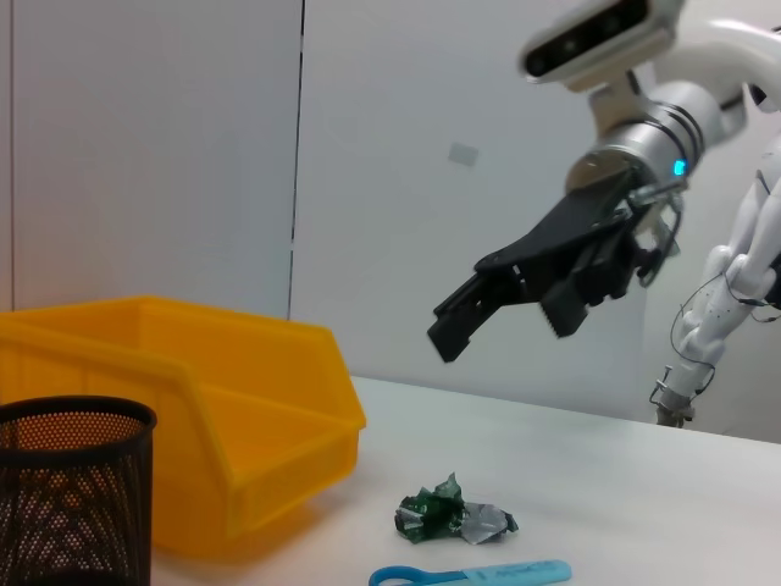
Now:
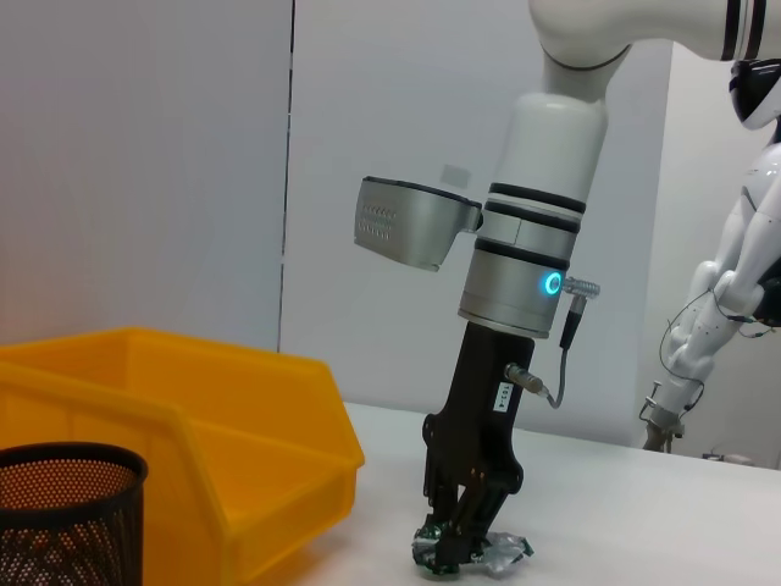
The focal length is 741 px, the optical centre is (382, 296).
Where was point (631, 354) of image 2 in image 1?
[634, 330]
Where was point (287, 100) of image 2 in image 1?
[297, 78]
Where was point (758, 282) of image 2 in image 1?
[770, 265]
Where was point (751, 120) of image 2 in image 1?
[766, 103]
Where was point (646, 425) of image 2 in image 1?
[656, 408]
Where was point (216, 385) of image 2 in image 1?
[225, 350]
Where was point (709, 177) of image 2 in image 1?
[724, 161]
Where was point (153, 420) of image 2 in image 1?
[162, 377]
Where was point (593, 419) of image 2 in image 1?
[596, 393]
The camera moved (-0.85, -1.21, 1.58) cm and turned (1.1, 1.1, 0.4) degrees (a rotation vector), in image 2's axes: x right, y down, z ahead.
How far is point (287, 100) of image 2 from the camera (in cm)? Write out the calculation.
In image 1: (297, 78)
Lens distortion: small
With the camera's turn undone = (297, 78) rotated by (-1.1, -1.1, -0.4) degrees = (282, 94)
Disparity in y = 94 - 100 = -6 px, too small to triangulate
Estimated depth ≈ 83.8 cm
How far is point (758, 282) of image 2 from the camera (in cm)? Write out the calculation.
In image 1: (770, 265)
Lens distortion: small
With the camera's turn undone = (770, 265) rotated by (-1.1, -1.1, -0.4) degrees = (752, 277)
Disparity in x = 752 - 758 = -6 px, too small to triangulate
Estimated depth ≈ 179.0 cm
